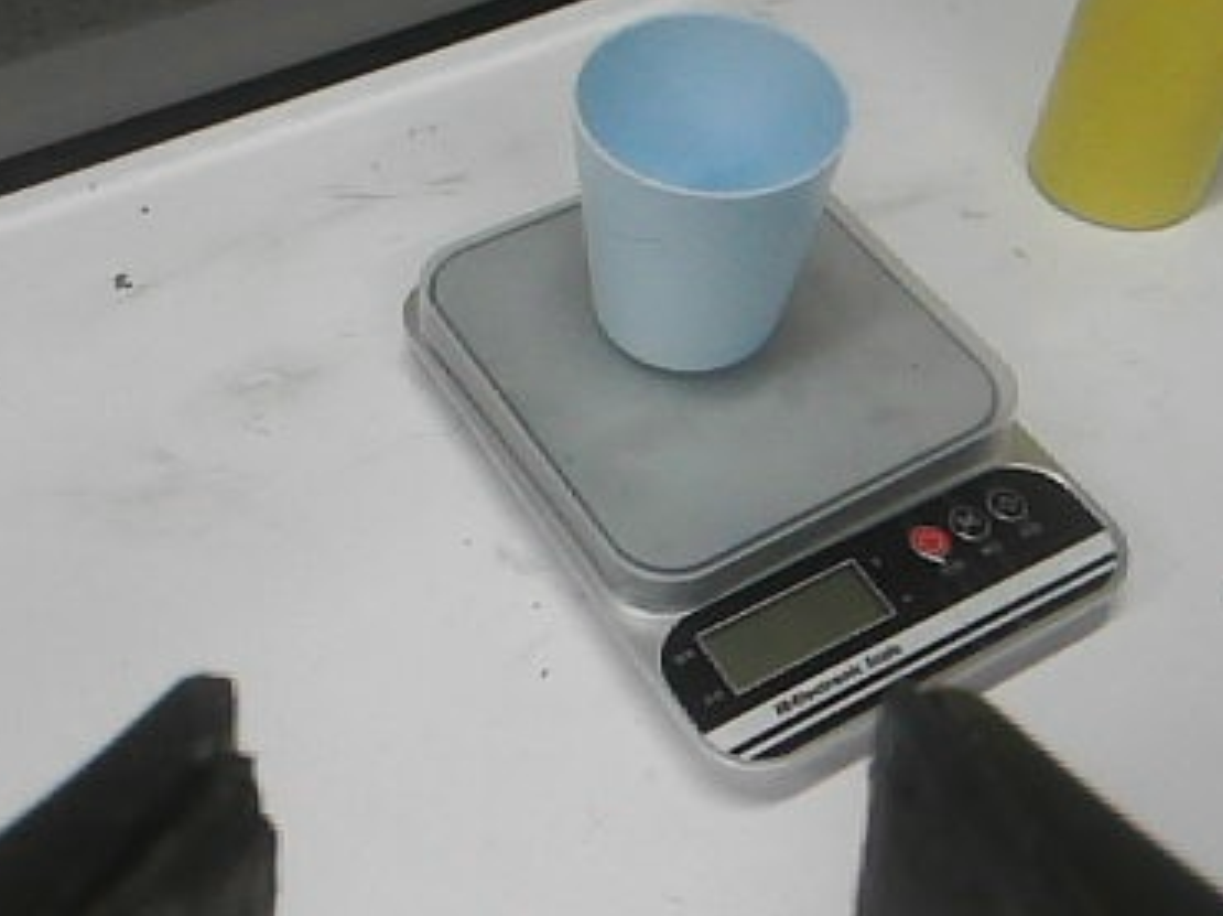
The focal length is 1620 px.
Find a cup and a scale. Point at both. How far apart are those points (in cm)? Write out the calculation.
Cup: at (709, 117), depth ~ 46.9 cm
Scale: at (814, 527), depth ~ 45.3 cm
Difference across the image ~ 12.1 cm
Depth difference = 46.9 - 45.3 = 1.6 cm
Straight-line distance = sqrt(difference across the image**2 + depth difference**2) = sqrt(12.1**2 + 1.6**2) = 12.2 cm
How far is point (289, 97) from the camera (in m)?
0.63
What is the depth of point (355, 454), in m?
0.51
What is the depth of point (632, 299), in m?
0.46
